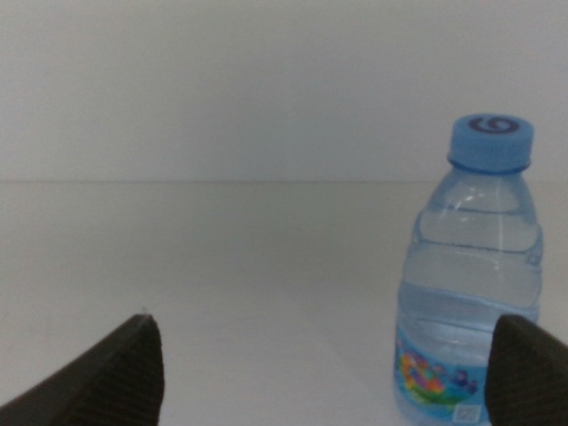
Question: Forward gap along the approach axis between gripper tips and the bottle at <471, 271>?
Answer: 4.2in.

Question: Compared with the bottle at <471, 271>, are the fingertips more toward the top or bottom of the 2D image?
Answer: Bottom.

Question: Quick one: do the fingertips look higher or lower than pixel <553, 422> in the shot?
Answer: Higher.

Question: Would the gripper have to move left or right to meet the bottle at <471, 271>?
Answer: Right.

